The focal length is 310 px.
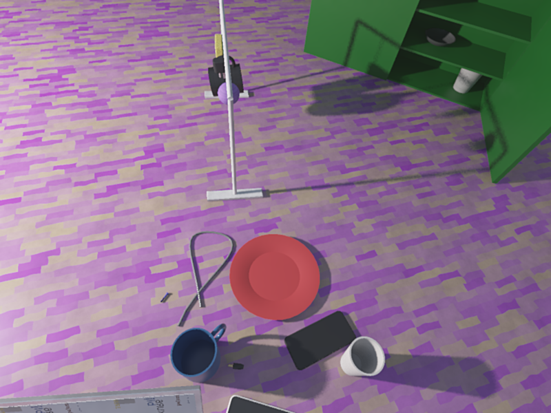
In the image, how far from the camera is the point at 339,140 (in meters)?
1.09

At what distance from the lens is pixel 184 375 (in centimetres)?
56.4

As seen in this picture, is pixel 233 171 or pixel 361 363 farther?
pixel 233 171

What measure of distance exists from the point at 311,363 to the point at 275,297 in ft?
0.54

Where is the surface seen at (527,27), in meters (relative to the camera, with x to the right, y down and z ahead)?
(0.862, -0.614, 1.075)

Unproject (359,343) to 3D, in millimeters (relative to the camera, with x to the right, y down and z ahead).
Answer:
(172, 282, 647)

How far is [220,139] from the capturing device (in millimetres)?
1048

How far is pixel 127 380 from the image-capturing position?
64.3 centimetres

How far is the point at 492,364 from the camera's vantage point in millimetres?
716

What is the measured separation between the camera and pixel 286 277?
31.08 inches

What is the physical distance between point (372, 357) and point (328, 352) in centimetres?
9.8

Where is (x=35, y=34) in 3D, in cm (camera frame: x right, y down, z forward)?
(-99.5, -71.2, 130.2)

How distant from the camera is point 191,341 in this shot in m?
0.68

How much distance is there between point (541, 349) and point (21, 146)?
4.982ft

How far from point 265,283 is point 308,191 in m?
0.32

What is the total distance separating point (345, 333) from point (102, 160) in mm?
847

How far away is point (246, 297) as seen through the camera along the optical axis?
745mm

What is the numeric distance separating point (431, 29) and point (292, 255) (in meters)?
1.10

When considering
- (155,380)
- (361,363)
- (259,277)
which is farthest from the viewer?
(259,277)

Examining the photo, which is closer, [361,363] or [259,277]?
[361,363]

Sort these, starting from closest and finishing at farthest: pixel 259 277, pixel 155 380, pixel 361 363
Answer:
pixel 155 380 < pixel 361 363 < pixel 259 277

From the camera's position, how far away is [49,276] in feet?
2.46
